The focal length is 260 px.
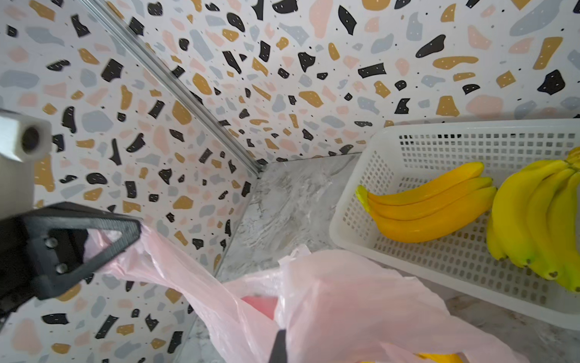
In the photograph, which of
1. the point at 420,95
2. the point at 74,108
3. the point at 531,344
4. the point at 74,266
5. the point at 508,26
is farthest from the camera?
the point at 74,108

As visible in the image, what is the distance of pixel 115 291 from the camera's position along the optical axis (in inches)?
24.97

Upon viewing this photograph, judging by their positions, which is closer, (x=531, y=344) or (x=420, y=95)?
(x=531, y=344)

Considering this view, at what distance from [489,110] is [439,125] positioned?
12.3 centimetres

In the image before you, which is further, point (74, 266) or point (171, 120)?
point (171, 120)

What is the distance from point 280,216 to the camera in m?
0.73

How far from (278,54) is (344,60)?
0.15 m

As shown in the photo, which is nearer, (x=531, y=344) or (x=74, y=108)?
(x=531, y=344)

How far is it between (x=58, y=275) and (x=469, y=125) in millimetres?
562

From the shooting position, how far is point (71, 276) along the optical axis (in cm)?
20.3

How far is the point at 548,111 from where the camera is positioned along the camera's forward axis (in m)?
0.46

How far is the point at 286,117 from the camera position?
71.8 cm

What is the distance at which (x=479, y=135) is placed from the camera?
433 mm

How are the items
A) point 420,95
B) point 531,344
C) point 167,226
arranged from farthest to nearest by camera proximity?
point 167,226 → point 420,95 → point 531,344

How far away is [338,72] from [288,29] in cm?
12.8

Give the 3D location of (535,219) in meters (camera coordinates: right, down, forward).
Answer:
(0.322, 0.047, 0.331)

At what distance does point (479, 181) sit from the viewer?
1.338 feet

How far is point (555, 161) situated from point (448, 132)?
0.15 meters

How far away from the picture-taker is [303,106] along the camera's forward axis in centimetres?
66.5

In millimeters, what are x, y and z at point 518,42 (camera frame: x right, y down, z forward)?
(352, -198, 403)

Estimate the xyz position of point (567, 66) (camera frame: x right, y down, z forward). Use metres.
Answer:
(0.429, -0.164, 0.403)

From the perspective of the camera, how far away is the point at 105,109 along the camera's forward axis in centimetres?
64.4

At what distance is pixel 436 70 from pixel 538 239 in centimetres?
31.3
